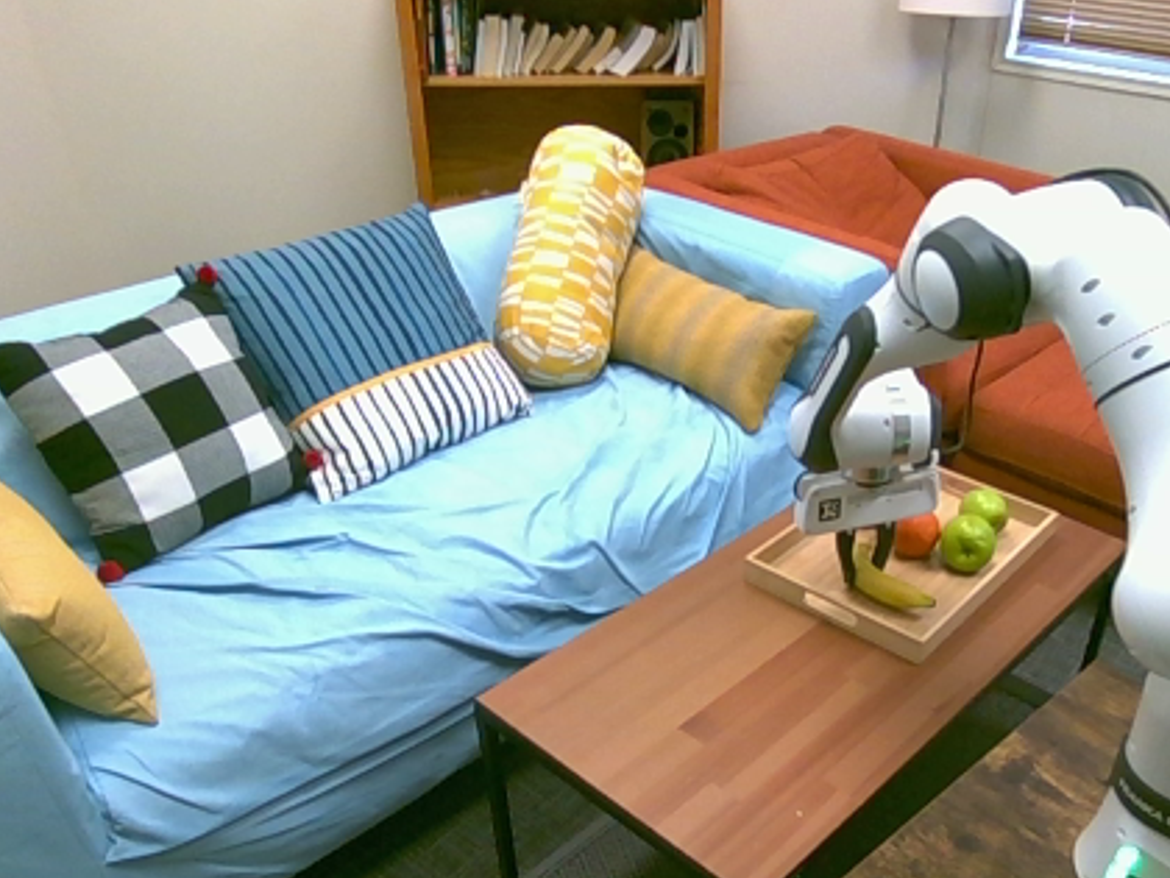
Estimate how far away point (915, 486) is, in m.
1.459
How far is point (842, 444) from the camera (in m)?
1.254
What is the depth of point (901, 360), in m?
1.129
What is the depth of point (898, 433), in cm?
126.9
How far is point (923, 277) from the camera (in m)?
1.065
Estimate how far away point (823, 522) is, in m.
1.439
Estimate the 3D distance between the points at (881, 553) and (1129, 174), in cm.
66.2
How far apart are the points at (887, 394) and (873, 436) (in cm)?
5.7
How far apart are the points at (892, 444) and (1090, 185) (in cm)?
41.7
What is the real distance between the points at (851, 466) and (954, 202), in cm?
35.5
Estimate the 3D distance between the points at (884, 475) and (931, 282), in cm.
37.8
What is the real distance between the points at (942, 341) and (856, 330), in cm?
9.7
